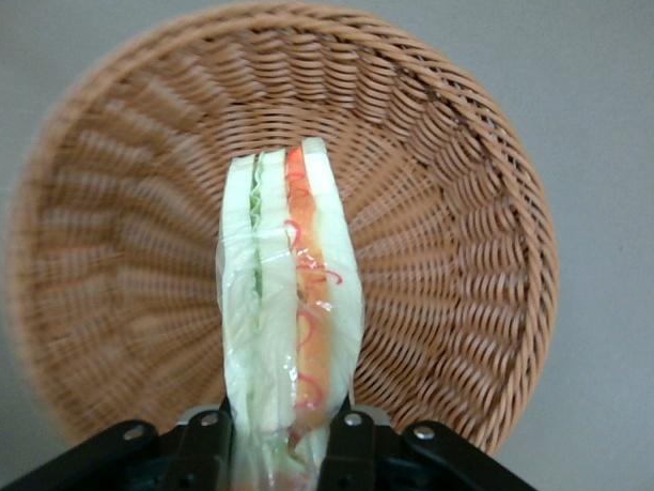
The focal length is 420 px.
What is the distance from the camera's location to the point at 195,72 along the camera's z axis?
0.22m

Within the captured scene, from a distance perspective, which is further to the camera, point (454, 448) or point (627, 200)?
point (627, 200)

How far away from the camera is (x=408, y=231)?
0.828 feet

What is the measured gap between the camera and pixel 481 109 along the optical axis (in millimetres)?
205

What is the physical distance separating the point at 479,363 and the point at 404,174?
4.65 inches

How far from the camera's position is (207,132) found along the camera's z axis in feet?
0.82

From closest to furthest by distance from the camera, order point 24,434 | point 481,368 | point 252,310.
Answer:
point 252,310 → point 481,368 → point 24,434

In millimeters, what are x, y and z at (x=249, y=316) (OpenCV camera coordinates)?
(-26, 24, 138)

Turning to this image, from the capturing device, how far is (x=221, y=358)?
0.27 metres

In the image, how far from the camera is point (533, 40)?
258 mm

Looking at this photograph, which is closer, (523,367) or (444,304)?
(523,367)

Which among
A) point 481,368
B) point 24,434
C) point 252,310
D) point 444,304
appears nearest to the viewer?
point 252,310

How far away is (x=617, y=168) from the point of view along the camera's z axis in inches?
10.39

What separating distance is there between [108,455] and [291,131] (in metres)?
0.20

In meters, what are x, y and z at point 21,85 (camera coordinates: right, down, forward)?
(-0.195, -0.103, 0.265)

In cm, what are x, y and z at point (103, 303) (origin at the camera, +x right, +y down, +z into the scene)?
(-14.1, 3.6, 25.8)

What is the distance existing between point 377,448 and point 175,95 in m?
0.21

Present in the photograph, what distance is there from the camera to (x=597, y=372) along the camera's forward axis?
0.28m

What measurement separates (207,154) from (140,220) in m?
0.06

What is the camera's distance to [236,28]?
0.20 metres

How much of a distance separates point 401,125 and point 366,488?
19.8 centimetres

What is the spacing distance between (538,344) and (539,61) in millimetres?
173

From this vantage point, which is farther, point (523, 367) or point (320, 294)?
point (523, 367)
